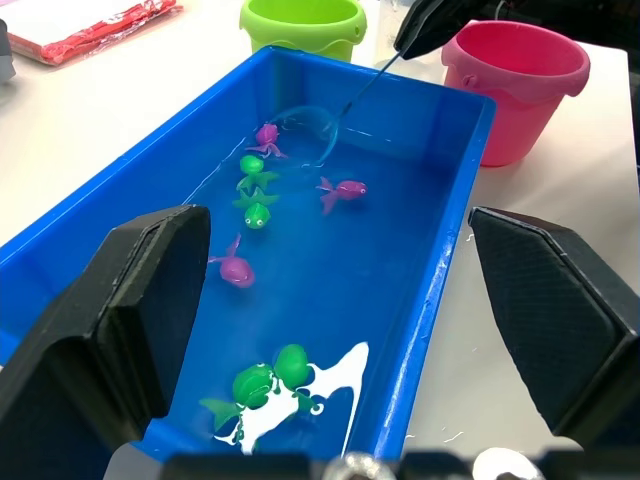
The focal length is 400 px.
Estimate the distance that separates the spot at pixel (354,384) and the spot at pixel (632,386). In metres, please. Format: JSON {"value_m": 0.157}
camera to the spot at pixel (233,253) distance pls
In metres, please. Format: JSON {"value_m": 0.257}
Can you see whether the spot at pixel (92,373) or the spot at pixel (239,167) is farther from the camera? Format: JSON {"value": "spot at pixel (239,167)"}
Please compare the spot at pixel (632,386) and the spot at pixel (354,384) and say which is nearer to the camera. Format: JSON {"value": "spot at pixel (632,386)"}
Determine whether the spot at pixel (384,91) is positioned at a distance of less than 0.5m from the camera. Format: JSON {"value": true}
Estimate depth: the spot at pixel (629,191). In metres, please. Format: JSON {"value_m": 0.341}
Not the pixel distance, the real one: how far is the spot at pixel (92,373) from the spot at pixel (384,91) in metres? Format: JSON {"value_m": 0.286}
